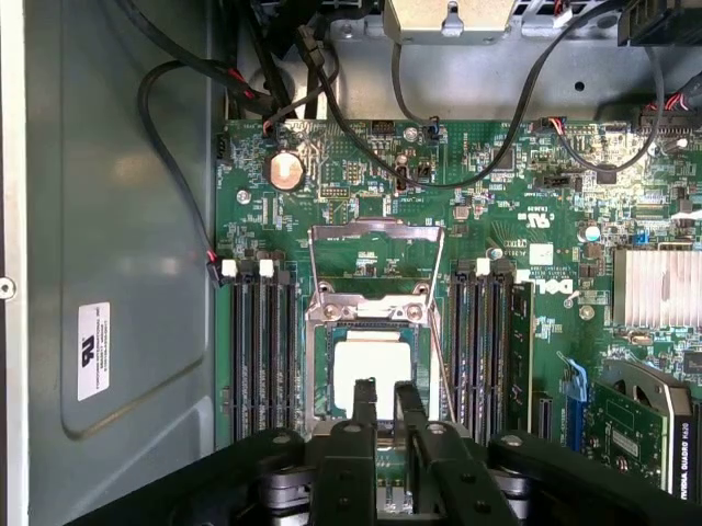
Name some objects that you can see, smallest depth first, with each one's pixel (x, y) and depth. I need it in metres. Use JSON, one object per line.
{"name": "black cable", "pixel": [396, 55], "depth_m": 0.176}
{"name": "black cable", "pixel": [659, 81], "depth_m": 0.211}
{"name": "black cable", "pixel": [257, 102], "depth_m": 0.213}
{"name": "silver heatsink", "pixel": [653, 288], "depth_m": 0.230}
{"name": "blue connector", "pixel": [574, 386], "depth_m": 0.235}
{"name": "black RAM slot", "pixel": [497, 332], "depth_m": 0.239}
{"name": "black RAM slot", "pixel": [459, 306], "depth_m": 0.240}
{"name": "metal CPU socket bracket", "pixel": [327, 306], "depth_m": 0.240}
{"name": "black RAM slot", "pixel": [475, 387], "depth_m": 0.242}
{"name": "green motherboard", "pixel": [516, 264], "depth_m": 0.242}
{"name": "black RAM slot", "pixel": [273, 292], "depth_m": 0.243}
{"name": "black RAM slot", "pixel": [290, 312], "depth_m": 0.244}
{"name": "black RAM slot", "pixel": [255, 361], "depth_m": 0.245}

